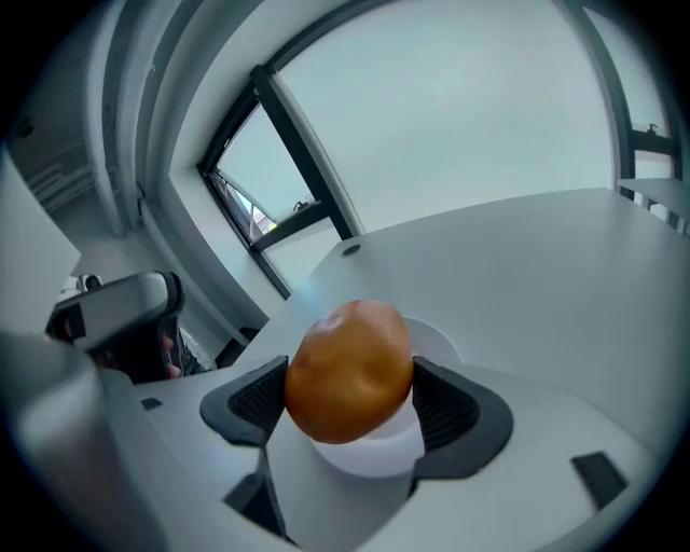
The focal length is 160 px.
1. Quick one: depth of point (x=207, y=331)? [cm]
about 148.5 centimeters
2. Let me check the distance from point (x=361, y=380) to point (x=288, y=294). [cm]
about 156.3 centimeters
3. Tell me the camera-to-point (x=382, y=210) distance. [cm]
about 80.2 centimeters
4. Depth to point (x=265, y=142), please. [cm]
about 76.4 centimeters
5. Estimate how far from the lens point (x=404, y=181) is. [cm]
about 67.3 centimeters
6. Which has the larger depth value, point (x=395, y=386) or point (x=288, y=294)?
point (x=288, y=294)
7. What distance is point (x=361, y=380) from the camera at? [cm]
about 6.1 centimeters
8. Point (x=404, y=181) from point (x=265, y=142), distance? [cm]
about 84.4 centimeters
